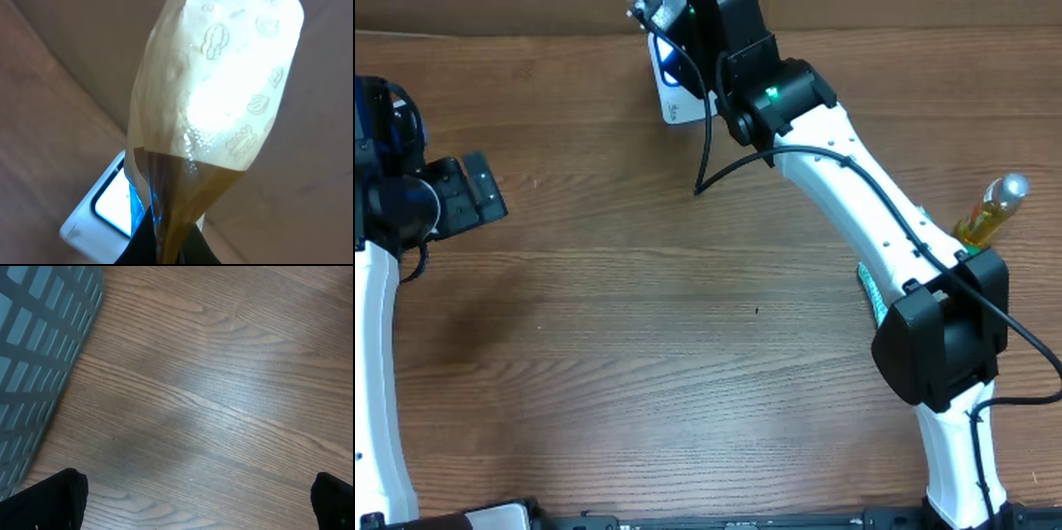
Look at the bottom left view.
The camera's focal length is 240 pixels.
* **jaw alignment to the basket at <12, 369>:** Left: 13.7 cm; up: 1.5 cm.
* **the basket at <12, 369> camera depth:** 17.6 cm.
